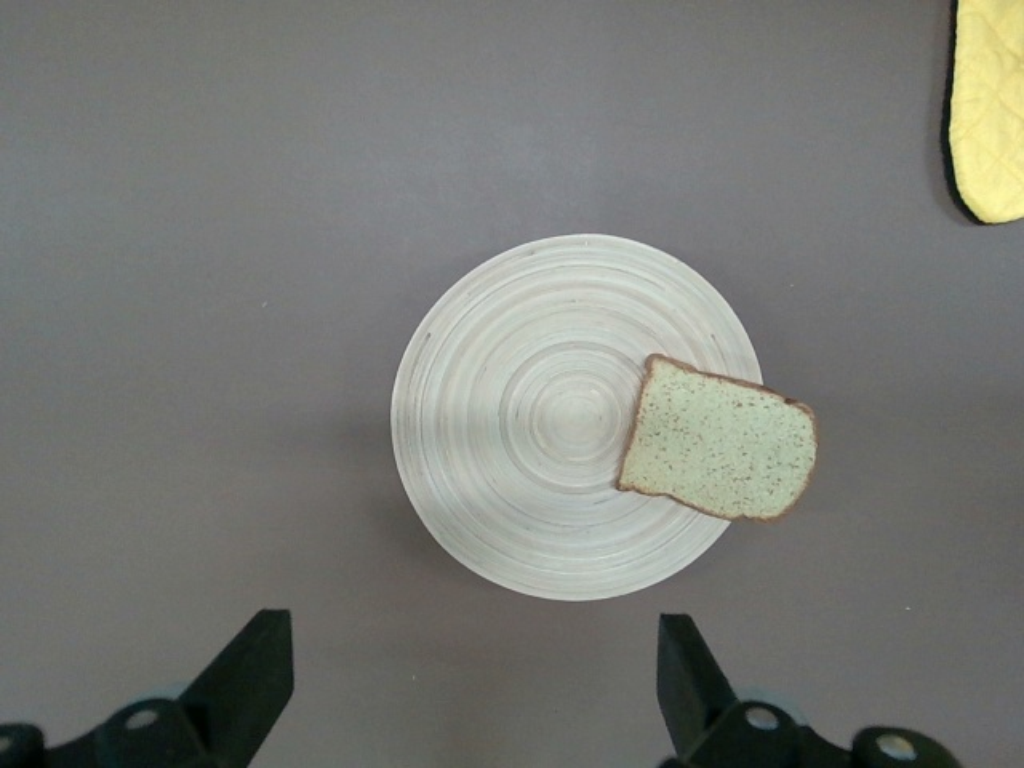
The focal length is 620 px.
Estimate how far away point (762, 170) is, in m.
0.496
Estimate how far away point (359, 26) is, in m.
0.473
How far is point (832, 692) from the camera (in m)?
0.575
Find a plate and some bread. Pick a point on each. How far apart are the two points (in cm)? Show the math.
Plate: pixel (520, 372), depth ≈ 51.2 cm
Bread: pixel (720, 444), depth ≈ 48.8 cm
Difference across the image ≈ 16.8 cm
Depth difference = 51.2 - 48.8 = 2.4 cm
Distance = sqrt(difference across the image^2 + depth difference^2) = sqrt(16.8^2 + 2.4^2) = 17.0 cm
